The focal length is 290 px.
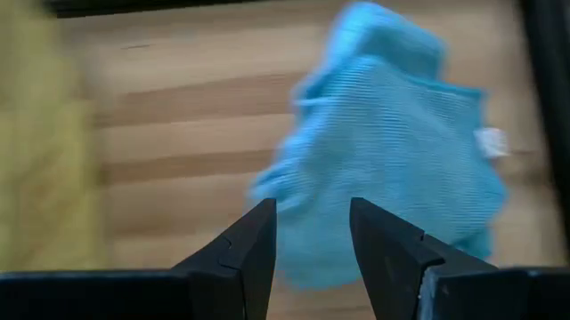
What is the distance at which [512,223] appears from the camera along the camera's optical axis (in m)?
0.216

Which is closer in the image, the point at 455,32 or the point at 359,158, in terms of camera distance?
the point at 359,158

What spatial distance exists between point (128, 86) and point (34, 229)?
0.121m

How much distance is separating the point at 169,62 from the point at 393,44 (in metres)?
0.174

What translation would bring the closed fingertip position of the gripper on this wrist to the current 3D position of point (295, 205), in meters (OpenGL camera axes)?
(-0.007, -0.010, -0.073)

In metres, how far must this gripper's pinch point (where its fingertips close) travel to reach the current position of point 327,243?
0.081

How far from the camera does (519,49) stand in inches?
9.22

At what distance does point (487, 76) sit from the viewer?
0.760 feet

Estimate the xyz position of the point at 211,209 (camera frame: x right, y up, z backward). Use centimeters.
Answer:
(-6.0, -3.6, -21.8)

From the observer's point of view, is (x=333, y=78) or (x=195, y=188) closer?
(x=333, y=78)

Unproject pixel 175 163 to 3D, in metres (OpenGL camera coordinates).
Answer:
(-0.089, -0.001, -0.223)

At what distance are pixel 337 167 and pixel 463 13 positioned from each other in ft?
0.586

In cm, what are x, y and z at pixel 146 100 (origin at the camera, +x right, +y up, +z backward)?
(-11.5, 4.9, -23.0)

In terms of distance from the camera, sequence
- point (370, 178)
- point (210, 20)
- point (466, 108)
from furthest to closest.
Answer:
point (210, 20) → point (466, 108) → point (370, 178)

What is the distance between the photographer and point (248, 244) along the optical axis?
0.069m

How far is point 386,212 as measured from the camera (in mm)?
91

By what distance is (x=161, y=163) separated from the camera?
0.223m

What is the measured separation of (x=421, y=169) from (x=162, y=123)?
0.194 m

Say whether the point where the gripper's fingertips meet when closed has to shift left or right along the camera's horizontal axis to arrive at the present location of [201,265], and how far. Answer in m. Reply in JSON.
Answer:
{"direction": "left", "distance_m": 0.029}

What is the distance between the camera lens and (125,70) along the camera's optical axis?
23.4cm

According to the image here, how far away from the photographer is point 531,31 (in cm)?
23.1

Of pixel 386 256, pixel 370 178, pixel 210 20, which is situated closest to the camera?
pixel 386 256

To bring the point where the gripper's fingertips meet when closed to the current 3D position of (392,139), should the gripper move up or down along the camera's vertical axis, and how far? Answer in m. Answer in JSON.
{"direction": "up", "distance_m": 0.033}

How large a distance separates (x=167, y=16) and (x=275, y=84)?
0.357 ft

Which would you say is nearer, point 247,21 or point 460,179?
point 460,179

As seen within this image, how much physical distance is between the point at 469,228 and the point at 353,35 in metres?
0.156

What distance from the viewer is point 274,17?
23.9cm
